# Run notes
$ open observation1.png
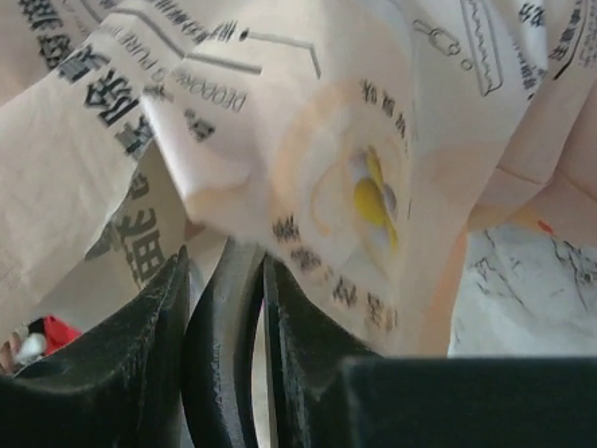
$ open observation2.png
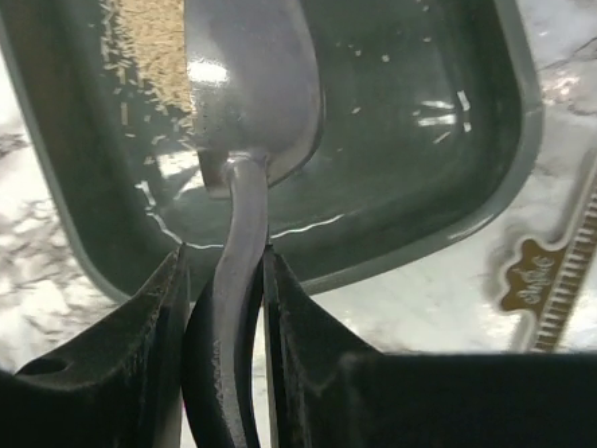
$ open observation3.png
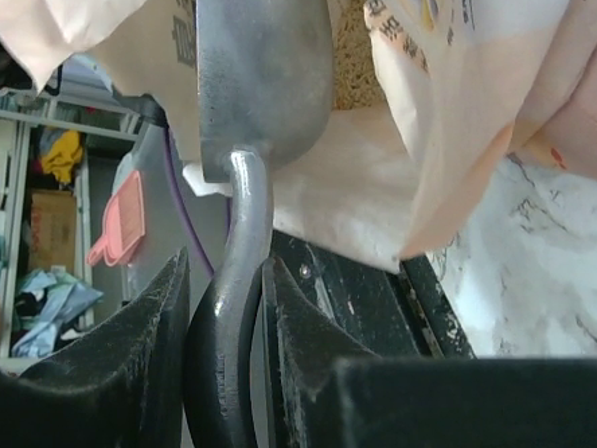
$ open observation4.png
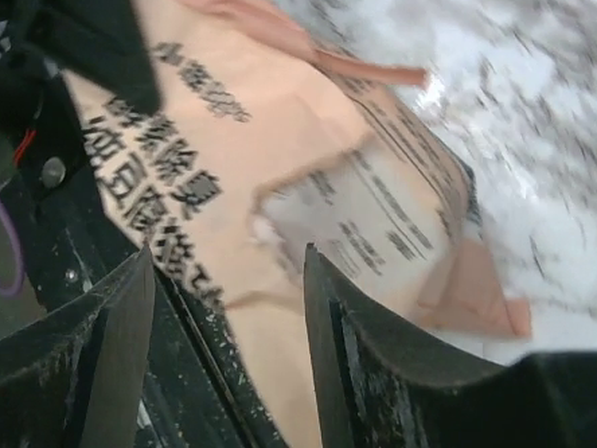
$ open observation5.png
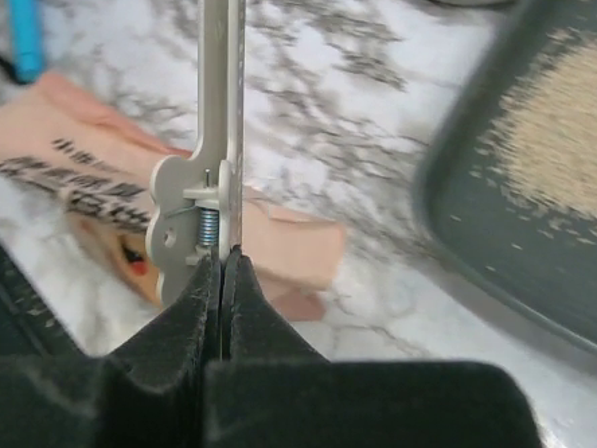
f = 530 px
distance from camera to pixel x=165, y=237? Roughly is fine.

151 millimetres

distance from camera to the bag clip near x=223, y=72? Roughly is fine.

146 millimetres

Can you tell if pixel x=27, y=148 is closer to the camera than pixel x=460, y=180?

Yes

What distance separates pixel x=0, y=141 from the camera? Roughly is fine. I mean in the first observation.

121 millimetres

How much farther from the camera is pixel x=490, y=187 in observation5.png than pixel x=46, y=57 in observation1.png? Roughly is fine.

308 millimetres

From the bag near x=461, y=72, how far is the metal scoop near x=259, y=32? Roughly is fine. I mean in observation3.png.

62 millimetres

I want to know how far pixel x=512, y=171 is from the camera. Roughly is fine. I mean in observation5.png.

454 millimetres

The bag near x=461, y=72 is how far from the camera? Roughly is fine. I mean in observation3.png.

160 millimetres

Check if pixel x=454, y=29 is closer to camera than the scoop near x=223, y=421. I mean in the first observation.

No

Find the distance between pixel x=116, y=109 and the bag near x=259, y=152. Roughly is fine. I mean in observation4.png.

93 millimetres

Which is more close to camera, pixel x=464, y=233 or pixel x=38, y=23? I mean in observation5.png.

Pixel x=464, y=233

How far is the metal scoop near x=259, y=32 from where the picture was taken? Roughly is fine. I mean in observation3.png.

145 millimetres

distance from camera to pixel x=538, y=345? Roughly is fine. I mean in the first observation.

239 millimetres

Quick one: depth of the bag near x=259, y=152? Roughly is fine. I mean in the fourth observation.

251 millimetres

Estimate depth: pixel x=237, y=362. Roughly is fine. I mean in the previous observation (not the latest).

399 millimetres

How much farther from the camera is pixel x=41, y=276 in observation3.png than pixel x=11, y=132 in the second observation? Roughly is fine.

1734 millimetres

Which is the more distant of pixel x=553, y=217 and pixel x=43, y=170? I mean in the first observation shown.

Pixel x=553, y=217

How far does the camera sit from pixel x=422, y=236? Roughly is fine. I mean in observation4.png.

244 millimetres

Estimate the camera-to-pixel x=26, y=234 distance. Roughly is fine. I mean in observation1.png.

122 millimetres

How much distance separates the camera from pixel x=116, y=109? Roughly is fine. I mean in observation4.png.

282 millimetres

